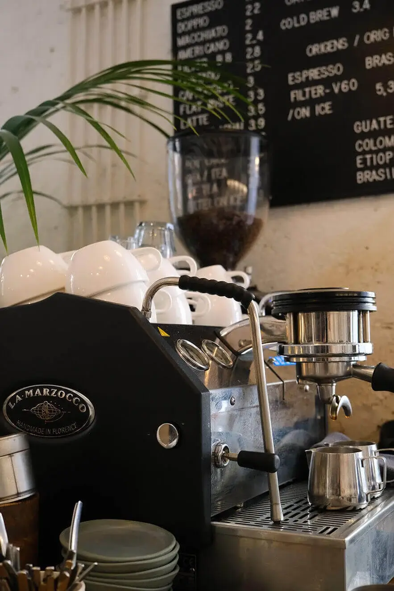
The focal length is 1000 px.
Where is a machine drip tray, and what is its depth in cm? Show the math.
Pixel: (302, 514)
Opposite edges: (217, 521), (393, 496)
Apparent size = sqrt((393 - 217)^2 + (521 - 496)^2) = 178 px
Actual size ≈ 20.8 cm
Distance from the camera = focal length * actual size / apparent size = 1000 * 20.8 / 178 = 116.9 cm
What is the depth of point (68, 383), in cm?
119.4
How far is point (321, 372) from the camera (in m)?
1.219
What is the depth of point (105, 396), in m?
1.178
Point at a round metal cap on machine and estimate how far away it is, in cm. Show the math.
Pixel: (322, 301)
Opposite edges: (271, 303), (375, 299)
Apparent size = sqrt((375 - 271)^2 + (303 - 299)^2) = 104 px
Actual size ≈ 12.6 cm
Distance from the camera = focal length * actual size / apparent size = 1000 * 12.6 / 104 = 121.2 cm
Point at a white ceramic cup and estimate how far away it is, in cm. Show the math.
Pixel: (108, 267)
Opposite edges: (67, 276), (161, 256)
Apparent size = sqrt((161 - 67)^2 + (276 - 256)^2) = 96 px
Actual size ≈ 12.1 cm
Distance from the camera = focal length * actual size / apparent size = 1000 * 12.1 / 96 = 126.0 cm
